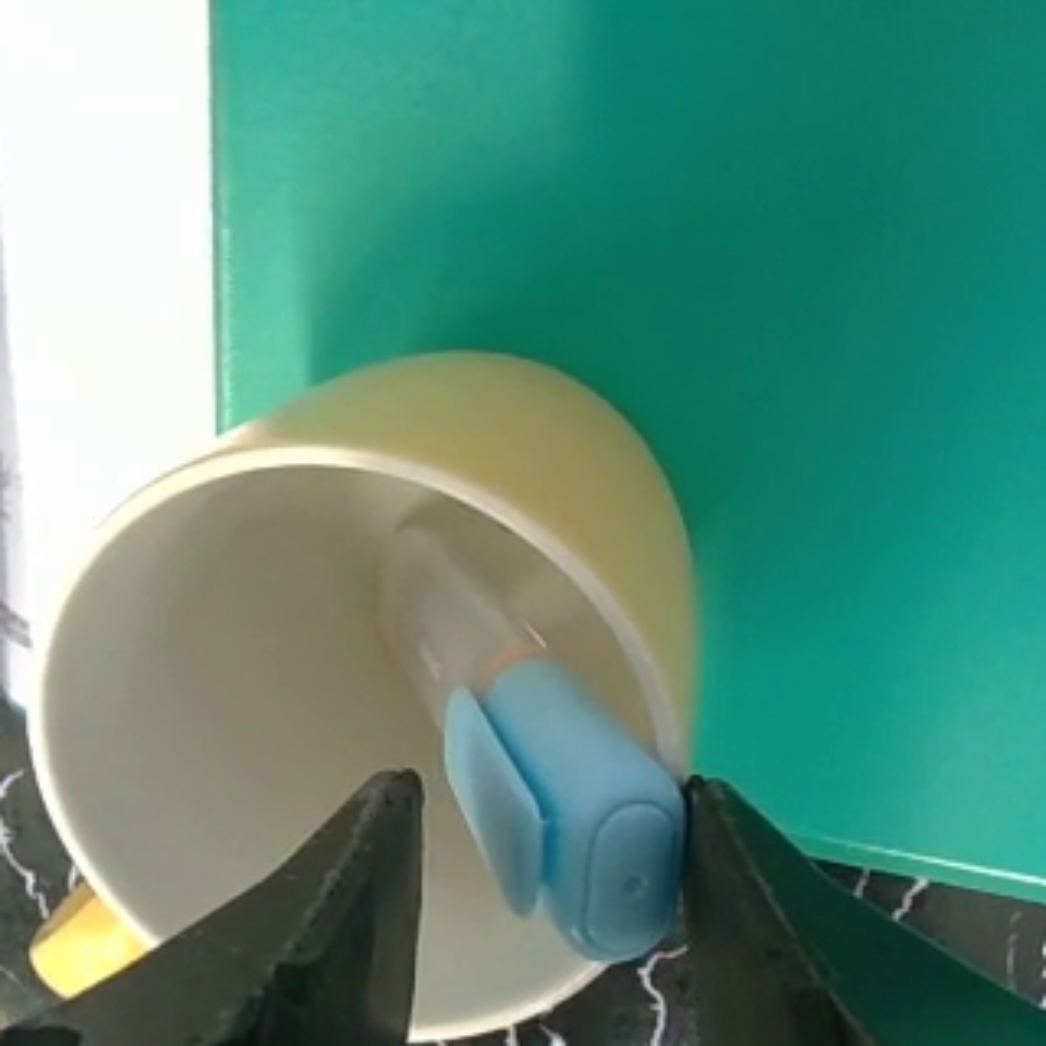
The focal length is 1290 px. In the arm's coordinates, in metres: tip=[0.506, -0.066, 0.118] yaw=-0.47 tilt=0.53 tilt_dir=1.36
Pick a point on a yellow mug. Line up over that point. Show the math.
Yellow mug: pixel (223, 688)
Spot straight below the gripper: (543, 801)
Offset right in the picture: about -0.053 m
Offset up in the picture: about -0.003 m
Picture right, in the arm's axes = (cos(yaw), sin(yaw)) = (cos(-0.47), sin(-0.47)) = (0.892, -0.453)
Picture up, in the arm's axes = (-sin(yaw), cos(yaw)) = (0.453, 0.892)
Move = offset right * picture right + offset up * picture up = -0.053 * (0.892, -0.453) + (-0.003) * (0.453, 0.892) = (-0.049, 0.021) m
New position = tip + move = (0.506, -0.066) + (-0.049, 0.021) = (0.457, -0.045) m
Length of the move = sqrt((-0.049)^2 + 0.021^2) = 0.053 m
Already lined up (within 0.02 m)? 0.053 >= 0.02, so no
